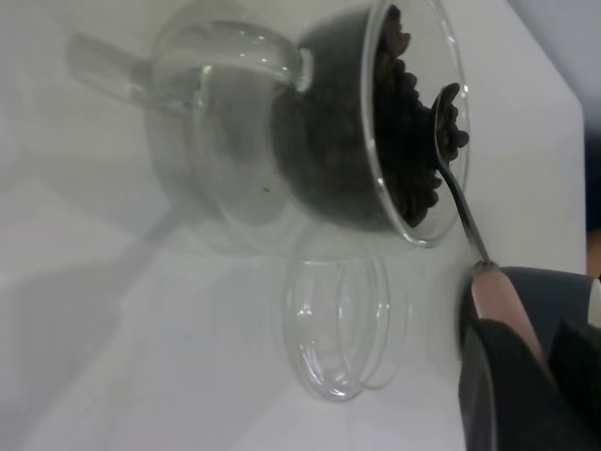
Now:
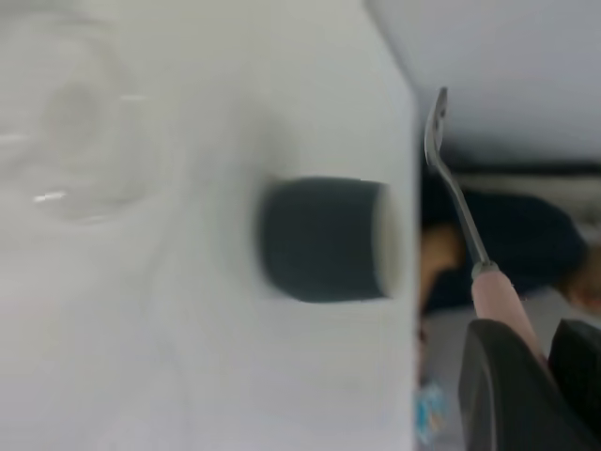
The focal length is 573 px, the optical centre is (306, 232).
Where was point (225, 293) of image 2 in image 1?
[432, 409]
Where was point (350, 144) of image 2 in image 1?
[515, 202]
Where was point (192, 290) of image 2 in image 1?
[410, 421]
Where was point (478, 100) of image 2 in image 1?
out of view
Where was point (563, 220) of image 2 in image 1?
out of view
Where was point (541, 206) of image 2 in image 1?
out of view
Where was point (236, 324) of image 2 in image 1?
[442, 433]
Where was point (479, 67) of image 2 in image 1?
out of view
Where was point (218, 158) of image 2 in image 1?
[416, 288]
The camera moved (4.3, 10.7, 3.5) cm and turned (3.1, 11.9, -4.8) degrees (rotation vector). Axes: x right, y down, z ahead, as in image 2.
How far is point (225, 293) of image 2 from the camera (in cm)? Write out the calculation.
Match in image 1: (432, 409)
Lens distortion: small
Without the rotation = (432, 409) rotated by (-3.1, -11.9, 4.8) degrees = (296, 445)
Parallax in y = 445 - 293 = 152 px
Pixels from centre = 445 - 232 = 213 px
Depth = (focal length * move down - pixels from centre * move ahead) / parallax = (573 * 10.7 - 213 * 3.5) / 152 = (6131.1 - 745.5) / 152 = 5385.6 / 152 = 35.4 cm
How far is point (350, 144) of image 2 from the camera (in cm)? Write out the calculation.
Match in image 1: (515, 202)
Lens distortion: small
Without the rotation = (515, 202) rotated by (-3.1, -11.9, 4.8) degrees = (388, 246)
Parallax in y = 246 - 144 = 102 px
Pixels from centre = 246 - 232 = 14 px
Depth = (focal length * move down - pixels from centre * move ahead) / parallax = (573 * 10.7 - 14 * 3.5) / 102 = (6131.1 - 49) / 102 = 6082.1 / 102 = 59.6 cm
